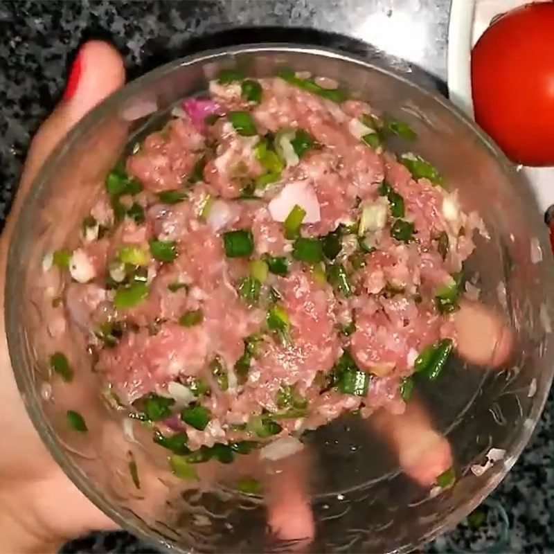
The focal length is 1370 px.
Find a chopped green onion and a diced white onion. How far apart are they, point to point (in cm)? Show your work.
Chopped green onion: at (311, 86), depth ≈ 42.4 cm
Diced white onion: at (294, 199), depth ≈ 40.1 cm
Offset across the image ≈ 3.7 cm
Depth offset = 42.4 - 40.1 = 2.3 cm
Distance = sqrt(offset across the image^2 + depth offset^2) = sqrt(3.7^2 + 2.3^2) = 4.4 cm
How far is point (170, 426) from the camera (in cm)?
42.9
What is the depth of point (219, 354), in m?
0.410
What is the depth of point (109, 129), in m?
0.423
